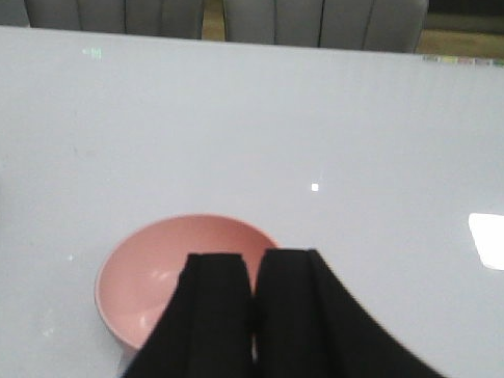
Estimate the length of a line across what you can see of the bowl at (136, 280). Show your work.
Actual size: about 13.2 cm
Edge pixels: (99, 310), (252, 227)
Size in the image = sqrt((252 - 99)^2 + (310 - 227)^2) = 174 px
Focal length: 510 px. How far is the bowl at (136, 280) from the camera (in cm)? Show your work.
Depth = focal length * actual size / size in the image = 510 * 13.2 / 174 = 38.7 cm
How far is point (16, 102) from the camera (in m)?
0.702
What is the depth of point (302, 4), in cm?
118.9
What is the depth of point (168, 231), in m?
0.418
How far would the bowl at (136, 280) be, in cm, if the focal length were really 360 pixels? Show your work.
Depth = focal length * actual size / size in the image = 360 * 13.2 / 174 = 27.3 cm
